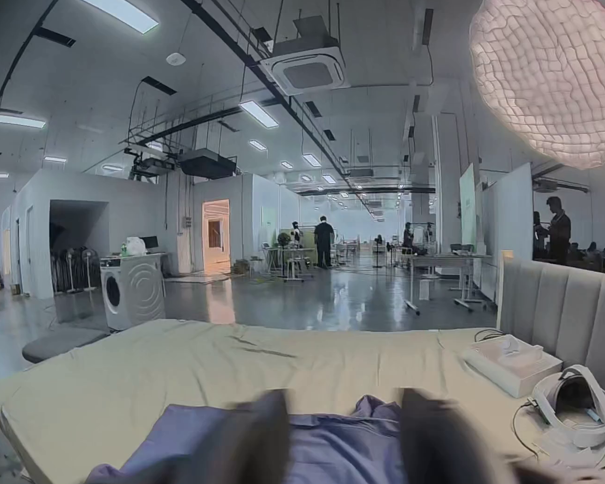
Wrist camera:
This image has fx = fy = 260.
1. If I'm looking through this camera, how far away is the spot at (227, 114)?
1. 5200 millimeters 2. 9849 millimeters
1
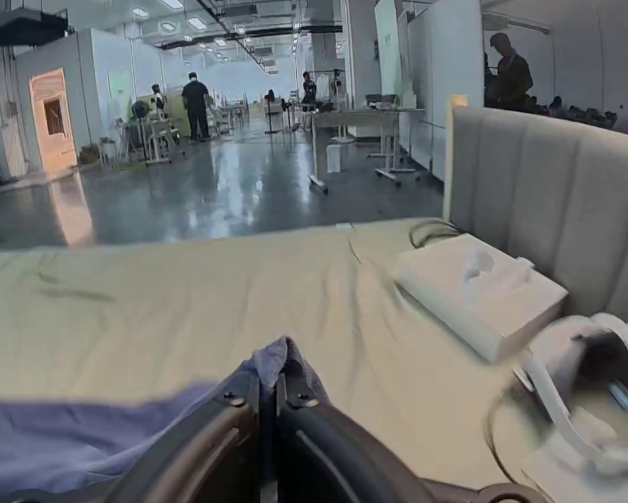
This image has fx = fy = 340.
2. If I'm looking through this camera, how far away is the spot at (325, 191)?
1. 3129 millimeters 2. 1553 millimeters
1
